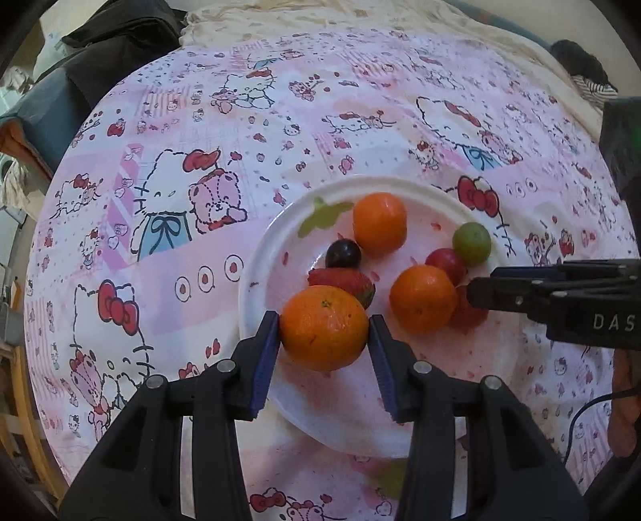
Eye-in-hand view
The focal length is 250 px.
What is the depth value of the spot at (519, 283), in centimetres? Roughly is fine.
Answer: 10 centimetres, roughly.
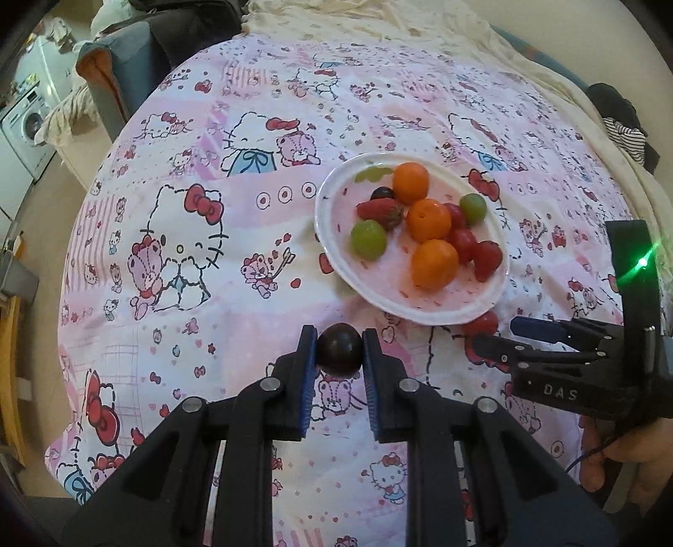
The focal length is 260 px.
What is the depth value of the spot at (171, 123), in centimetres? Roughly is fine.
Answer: 24 centimetres, roughly.
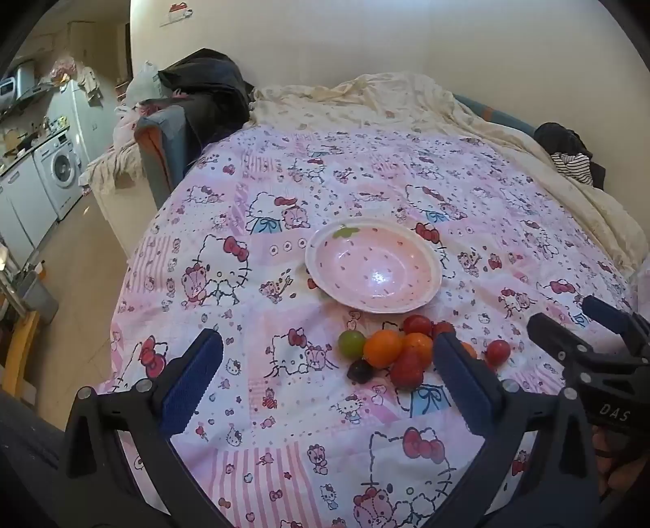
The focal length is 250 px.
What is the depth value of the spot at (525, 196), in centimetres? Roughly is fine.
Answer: 57 centimetres, roughly.
